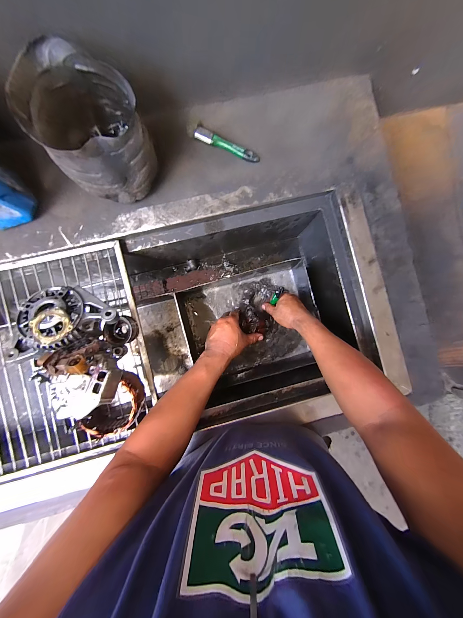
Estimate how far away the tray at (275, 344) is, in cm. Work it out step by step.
Opposite edges: (185, 339), (315, 303)
Actual size ≈ 37.7 cm
Size in the image = √((315 - 185)² + (339 - 303)²) = 135 px
Focal length ≈ 220 px
Distance from the camera = focal length · actual size / size in the image = 220 · 37.7 / 135 = 61.4 cm
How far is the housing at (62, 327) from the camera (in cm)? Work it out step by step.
Opposite edges: (6, 360), (116, 309)
Actual size ≈ 21.6 cm
Size in the image = √((116 - 6)² + (360 - 309)²) = 121 px
Distance from the camera = focal length · actual size / size in the image = 220 · 21.6 / 121 = 39.3 cm
